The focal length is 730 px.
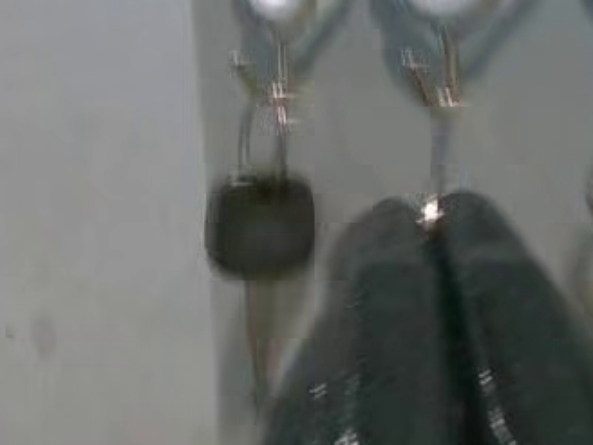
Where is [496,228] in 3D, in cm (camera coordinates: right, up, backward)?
(2.3, -0.1, -8.3)

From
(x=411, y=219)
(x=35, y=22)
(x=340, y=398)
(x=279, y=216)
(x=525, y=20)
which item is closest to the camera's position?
(x=340, y=398)

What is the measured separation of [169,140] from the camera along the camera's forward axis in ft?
0.989

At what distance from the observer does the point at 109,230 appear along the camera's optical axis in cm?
35.1

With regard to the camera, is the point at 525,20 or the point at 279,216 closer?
the point at 525,20

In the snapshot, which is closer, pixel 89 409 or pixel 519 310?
pixel 519 310

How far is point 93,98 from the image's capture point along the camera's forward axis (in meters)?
0.344

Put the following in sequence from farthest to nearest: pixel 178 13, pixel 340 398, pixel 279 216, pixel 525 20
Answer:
1. pixel 178 13
2. pixel 279 216
3. pixel 525 20
4. pixel 340 398

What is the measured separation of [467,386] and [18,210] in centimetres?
39.7

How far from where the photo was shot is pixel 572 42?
160mm

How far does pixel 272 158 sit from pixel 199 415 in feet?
0.416

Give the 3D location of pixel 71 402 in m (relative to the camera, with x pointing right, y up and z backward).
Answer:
(-0.119, -0.096, -0.412)

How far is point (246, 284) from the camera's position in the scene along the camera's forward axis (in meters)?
0.272

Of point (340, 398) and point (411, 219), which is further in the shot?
point (411, 219)

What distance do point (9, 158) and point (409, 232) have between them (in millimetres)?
378

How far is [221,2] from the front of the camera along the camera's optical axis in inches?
10.17

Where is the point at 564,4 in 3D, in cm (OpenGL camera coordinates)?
(6.1, 4.9, -16.0)

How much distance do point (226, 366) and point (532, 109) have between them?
6.65 inches

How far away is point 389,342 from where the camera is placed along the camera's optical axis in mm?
67

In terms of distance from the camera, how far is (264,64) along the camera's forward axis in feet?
0.797

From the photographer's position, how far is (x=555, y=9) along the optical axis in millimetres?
162

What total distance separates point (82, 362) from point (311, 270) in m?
0.201

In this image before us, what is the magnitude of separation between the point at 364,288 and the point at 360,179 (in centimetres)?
14.6
